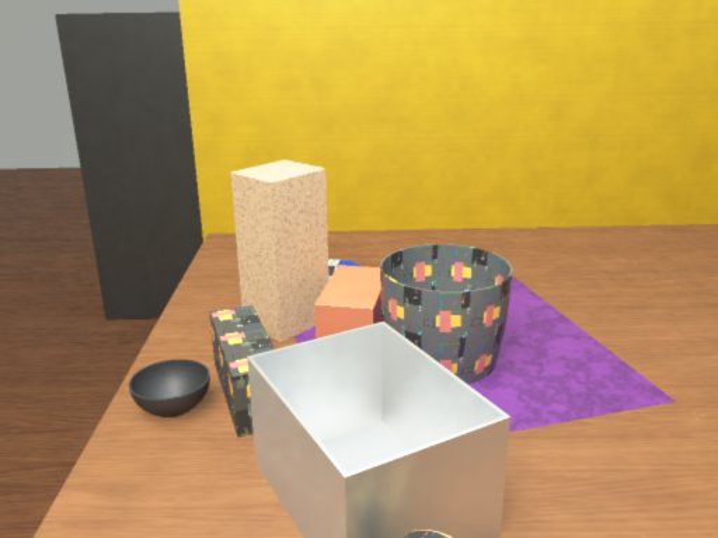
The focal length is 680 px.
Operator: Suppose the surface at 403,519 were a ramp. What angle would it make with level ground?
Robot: 90°
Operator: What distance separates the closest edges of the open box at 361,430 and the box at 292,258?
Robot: 231 millimetres
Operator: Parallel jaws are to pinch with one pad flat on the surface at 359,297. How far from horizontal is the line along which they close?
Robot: 90°
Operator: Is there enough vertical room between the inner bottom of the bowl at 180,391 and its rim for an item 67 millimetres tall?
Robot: no
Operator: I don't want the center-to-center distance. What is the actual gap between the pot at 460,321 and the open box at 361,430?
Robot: 82 millimetres
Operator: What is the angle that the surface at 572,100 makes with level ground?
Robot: 90°
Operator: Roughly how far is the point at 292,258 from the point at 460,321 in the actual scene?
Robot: 256 millimetres
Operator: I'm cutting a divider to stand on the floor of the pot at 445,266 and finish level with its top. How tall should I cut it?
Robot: 128 millimetres
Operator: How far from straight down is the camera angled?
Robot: 68°
